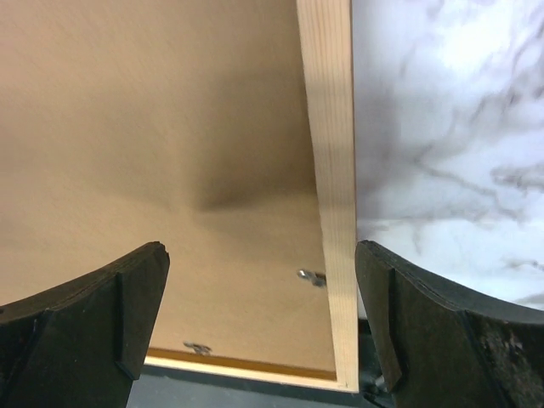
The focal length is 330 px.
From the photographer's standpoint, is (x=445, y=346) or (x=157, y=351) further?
(x=157, y=351)

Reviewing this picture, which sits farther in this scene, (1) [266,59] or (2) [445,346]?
(1) [266,59]

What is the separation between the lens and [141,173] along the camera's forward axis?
16.5 centimetres

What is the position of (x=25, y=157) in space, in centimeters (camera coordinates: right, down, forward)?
(-13.0, -2.5, 17.3)

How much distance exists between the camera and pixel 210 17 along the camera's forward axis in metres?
0.12

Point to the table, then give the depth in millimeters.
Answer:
(442, 128), 128 millimeters

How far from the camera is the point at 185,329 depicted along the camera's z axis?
249 millimetres

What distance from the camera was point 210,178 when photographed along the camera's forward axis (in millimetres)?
159

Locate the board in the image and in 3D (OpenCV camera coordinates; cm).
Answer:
(145, 110), at (-5.6, -4.1, 14.4)

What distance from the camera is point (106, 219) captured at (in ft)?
0.63

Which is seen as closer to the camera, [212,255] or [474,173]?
[474,173]

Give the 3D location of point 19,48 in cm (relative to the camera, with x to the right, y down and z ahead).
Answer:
(-10.5, -6.5, 13.7)

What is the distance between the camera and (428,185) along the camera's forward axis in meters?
0.14

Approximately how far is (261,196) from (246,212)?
0.046ft

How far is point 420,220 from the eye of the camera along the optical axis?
6.22 inches

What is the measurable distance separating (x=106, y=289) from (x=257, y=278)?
0.11 m

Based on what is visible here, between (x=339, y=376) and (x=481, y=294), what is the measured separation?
0.18 meters

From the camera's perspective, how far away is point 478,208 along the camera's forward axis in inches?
5.80

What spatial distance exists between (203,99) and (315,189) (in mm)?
60
